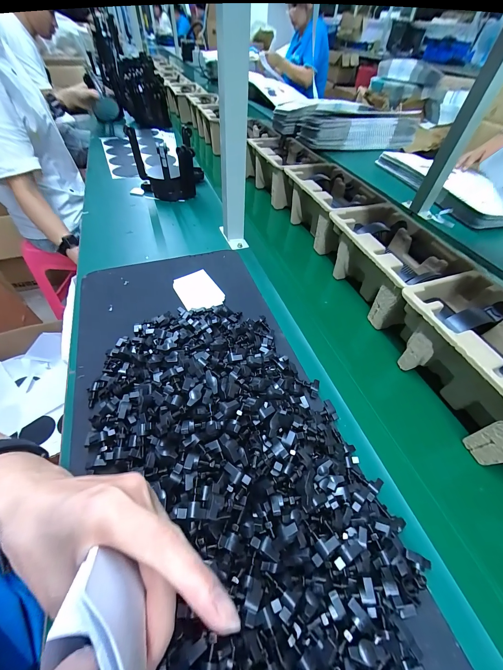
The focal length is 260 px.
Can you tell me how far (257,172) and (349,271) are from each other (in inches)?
18.00

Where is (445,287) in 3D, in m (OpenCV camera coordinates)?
(0.279, -0.068, 0.369)

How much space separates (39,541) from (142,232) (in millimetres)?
590

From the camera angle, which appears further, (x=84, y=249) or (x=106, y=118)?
(x=106, y=118)

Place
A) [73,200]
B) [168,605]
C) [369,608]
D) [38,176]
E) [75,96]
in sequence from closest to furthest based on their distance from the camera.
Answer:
1. [168,605]
2. [369,608]
3. [38,176]
4. [73,200]
5. [75,96]

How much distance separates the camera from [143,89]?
1.090 metres

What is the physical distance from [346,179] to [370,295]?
1.004 ft

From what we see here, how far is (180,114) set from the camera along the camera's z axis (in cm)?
122.7

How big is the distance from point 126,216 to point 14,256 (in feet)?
3.152

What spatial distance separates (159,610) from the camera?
0.134 m

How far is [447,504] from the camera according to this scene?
348 millimetres

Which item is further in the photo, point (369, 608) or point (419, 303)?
point (419, 303)

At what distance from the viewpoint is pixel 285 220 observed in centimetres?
69.0

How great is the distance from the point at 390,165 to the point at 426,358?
0.876 meters

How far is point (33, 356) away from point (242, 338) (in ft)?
2.938

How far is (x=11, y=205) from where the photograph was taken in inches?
30.31

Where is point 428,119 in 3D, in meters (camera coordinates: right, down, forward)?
(1.171, -1.426, 1.706)

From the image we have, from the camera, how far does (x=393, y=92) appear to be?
5.455 ft

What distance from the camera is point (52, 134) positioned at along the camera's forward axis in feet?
2.540

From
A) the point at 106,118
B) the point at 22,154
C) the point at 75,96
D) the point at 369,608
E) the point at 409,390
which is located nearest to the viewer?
the point at 369,608

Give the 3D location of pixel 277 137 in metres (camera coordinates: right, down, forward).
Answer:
(0.074, -0.571, 0.743)

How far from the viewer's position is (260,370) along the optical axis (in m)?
0.313

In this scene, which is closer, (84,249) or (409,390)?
(409,390)
